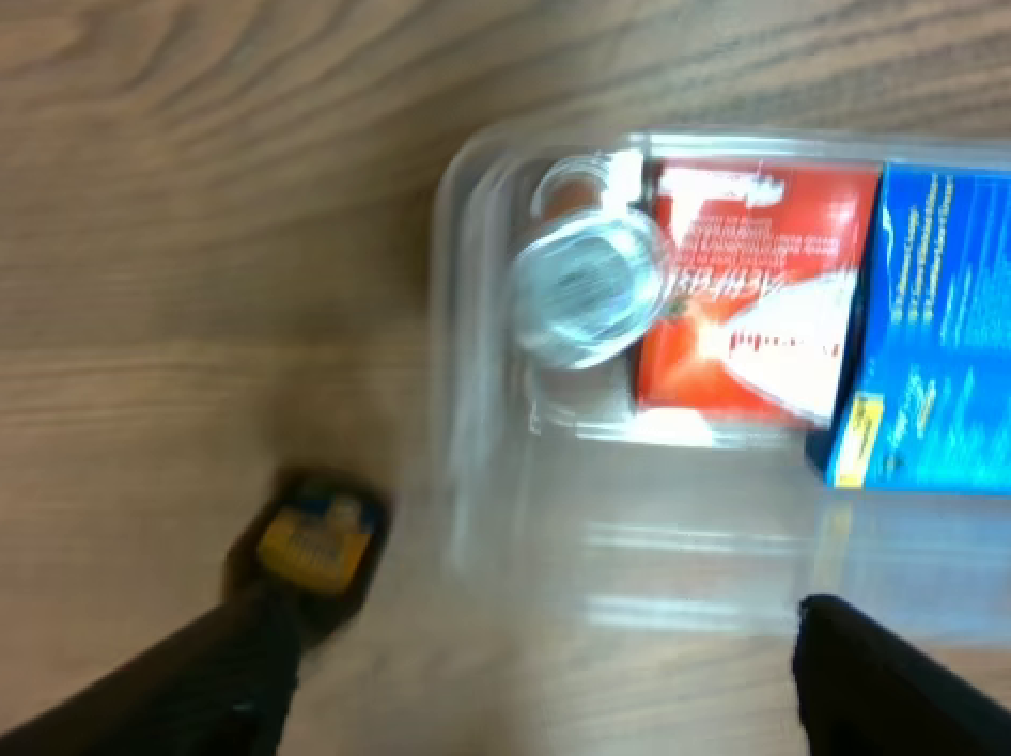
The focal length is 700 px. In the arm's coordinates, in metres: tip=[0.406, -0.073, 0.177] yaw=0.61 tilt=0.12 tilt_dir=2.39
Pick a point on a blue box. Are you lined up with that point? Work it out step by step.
Blue box: pixel (999, 242)
Going straight down, the gripper lands at: (553, 301)
Offset right in the image: about 0.142 m
Offset up in the image: about 0.031 m
Image right, in the arm's axes = (cos(yaw), sin(yaw)) = (cos(0.61), sin(0.61)) = (0.820, 0.573)
Image up, in the arm's axes = (-sin(yaw), cos(yaw)) = (-0.573, 0.820)
Move = offset right * image right + offset up * image up = 0.142 * (0.820, 0.573) + 0.031 * (-0.573, 0.820) = (0.099, 0.107) m
New position = tip + move = (0.406, -0.073) + (0.099, 0.107) = (0.505, 0.034) m
Distance to move = sqrt(0.099^2 + 0.107^2) = 0.146 m
Lined up (within 0.02 m)? 0.146 >= 0.02, so no
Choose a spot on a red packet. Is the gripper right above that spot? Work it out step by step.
Red packet: pixel (761, 221)
Going straight down, the gripper lands at: (553, 301)
Offset right in the image: about 0.066 m
Offset up in the image: about 0.037 m
Image right, in the arm's axes = (cos(yaw), sin(yaw)) = (cos(0.61), sin(0.61)) = (0.820, 0.573)
Image up, in the arm's axes = (-sin(yaw), cos(yaw)) = (-0.573, 0.820)
Move = offset right * image right + offset up * image up = 0.066 * (0.820, 0.573) + 0.037 * (-0.573, 0.820) = (0.033, 0.068) m
New position = tip + move = (0.406, -0.073) + (0.033, 0.068) = (0.439, -0.005) m
Distance to move = sqrt(0.033^2 + 0.068^2) = 0.076 m
Lined up (within 0.02 m)? 0.076 >= 0.02, so no
